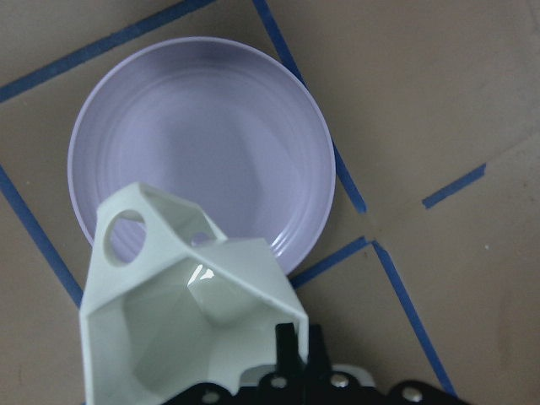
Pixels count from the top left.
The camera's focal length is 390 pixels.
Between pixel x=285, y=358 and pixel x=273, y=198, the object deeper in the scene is pixel x=273, y=198.
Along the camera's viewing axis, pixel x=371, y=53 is 34.1 centimeters out.
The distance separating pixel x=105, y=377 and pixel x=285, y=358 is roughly 7.6 centimeters.
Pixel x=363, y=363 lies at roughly 36.5 centimeters from the camera.
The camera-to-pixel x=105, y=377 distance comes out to 15.3 centimeters.
